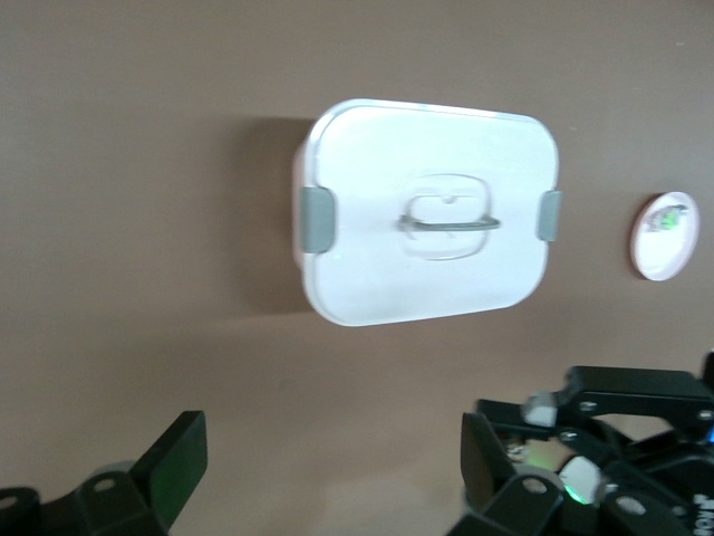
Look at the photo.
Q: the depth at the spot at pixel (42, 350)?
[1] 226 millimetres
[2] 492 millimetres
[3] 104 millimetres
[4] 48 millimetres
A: 2
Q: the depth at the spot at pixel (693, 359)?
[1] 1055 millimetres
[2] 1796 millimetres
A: 1
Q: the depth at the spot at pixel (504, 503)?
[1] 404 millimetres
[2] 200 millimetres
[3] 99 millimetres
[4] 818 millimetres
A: 3
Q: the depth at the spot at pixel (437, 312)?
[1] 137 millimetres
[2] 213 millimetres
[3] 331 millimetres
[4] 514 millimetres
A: 4
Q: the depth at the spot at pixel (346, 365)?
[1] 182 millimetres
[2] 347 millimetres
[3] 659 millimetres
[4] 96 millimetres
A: 3
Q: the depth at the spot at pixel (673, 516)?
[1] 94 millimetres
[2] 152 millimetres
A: 1
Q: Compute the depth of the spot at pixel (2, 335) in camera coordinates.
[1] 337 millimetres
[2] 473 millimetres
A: 2
